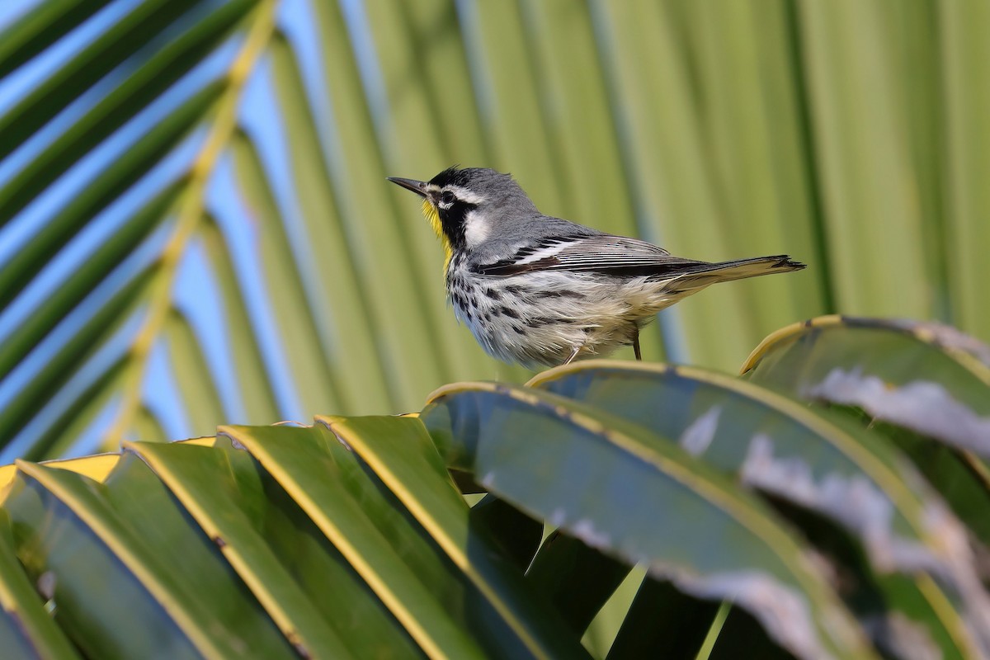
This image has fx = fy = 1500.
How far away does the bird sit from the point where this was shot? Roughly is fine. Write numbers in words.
Four hundred fifty-one millimetres
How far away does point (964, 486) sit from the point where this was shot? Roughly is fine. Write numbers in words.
Two hundred thirty-one millimetres
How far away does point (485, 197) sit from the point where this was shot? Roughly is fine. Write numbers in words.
Four hundred eighty-five millimetres
